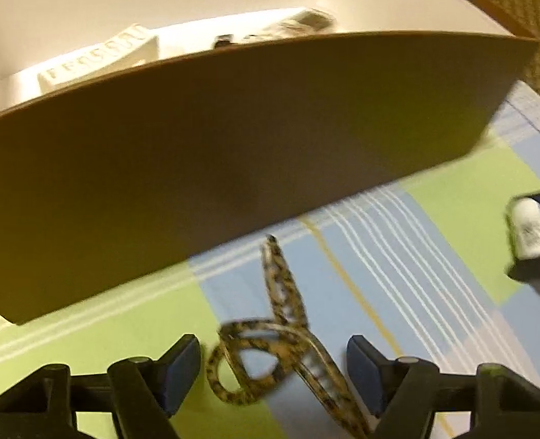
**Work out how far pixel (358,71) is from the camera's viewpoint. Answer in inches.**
5.5 in or so.

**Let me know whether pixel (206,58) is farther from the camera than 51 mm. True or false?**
True

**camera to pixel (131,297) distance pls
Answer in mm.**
Estimated at 180 mm.

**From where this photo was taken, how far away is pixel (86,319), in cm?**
Pixel (86,319) sits about 16.9 cm away.

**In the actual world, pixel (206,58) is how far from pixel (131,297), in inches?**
Estimated: 4.9 in.

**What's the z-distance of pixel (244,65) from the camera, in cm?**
Depth: 11.3 cm.

